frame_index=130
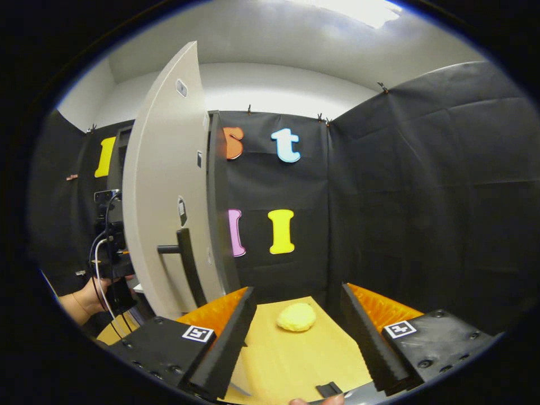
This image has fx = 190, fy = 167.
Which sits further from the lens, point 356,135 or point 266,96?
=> Point 266,96, by depth.
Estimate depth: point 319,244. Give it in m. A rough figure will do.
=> It's about 1.21 meters away.
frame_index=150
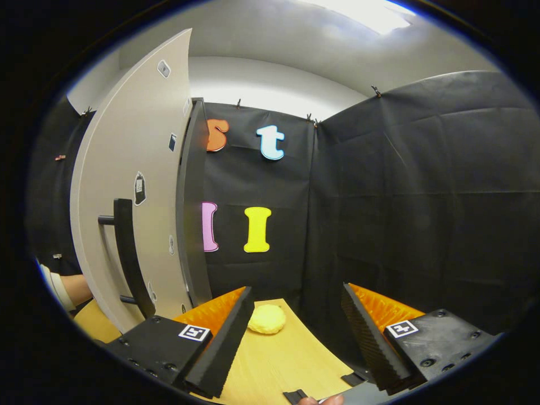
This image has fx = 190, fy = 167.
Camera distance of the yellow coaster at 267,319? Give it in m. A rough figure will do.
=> The depth is 0.55 meters.
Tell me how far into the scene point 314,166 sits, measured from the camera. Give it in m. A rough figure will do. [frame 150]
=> Its depth is about 1.24 meters.
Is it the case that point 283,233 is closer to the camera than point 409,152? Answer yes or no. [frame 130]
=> No.
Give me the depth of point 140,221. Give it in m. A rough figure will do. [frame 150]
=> 0.22 meters, roughly.
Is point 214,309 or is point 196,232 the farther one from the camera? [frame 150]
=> I think point 196,232.
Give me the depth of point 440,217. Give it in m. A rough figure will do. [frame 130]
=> 0.43 meters, roughly.
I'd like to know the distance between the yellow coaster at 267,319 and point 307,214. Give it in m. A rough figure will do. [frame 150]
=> Somewhere around 0.86 meters.
